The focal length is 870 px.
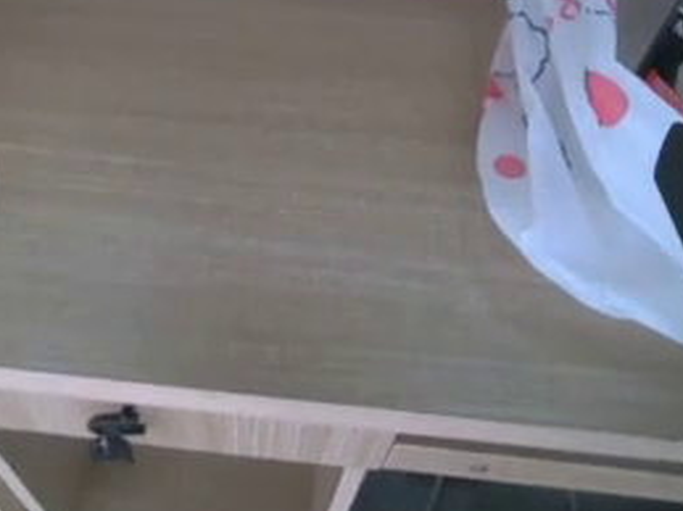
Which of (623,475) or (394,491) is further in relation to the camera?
(394,491)

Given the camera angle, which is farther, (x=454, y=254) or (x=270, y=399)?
(x=454, y=254)

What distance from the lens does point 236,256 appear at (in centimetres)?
44.6

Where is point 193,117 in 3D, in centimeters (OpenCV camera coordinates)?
(-8.5, -7.8, 48.9)

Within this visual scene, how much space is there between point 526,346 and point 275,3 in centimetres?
26.0

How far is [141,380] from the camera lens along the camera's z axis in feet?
1.33

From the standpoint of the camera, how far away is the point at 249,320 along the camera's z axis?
0.43 m

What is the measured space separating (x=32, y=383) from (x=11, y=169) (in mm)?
120

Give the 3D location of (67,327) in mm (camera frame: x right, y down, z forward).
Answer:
(-133, 36, 414)

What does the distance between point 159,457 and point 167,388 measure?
0.60 m

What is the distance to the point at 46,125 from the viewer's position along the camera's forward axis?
474 mm

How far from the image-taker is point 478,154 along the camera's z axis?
1.531 feet

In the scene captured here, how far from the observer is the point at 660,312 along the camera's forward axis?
0.42 m

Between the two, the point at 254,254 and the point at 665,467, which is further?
the point at 665,467

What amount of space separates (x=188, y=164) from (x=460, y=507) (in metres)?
0.76

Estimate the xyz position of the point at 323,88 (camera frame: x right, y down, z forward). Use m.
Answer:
(-0.012, -0.098, 0.512)

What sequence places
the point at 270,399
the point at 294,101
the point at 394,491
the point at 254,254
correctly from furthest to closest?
the point at 394,491 → the point at 294,101 → the point at 254,254 → the point at 270,399

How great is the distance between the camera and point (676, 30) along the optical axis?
461 mm

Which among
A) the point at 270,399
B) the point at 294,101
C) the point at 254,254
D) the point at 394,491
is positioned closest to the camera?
the point at 270,399

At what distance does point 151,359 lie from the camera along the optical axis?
41.2cm

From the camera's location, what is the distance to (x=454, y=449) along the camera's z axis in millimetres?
513

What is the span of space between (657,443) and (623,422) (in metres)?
0.02

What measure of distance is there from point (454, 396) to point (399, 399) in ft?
0.09
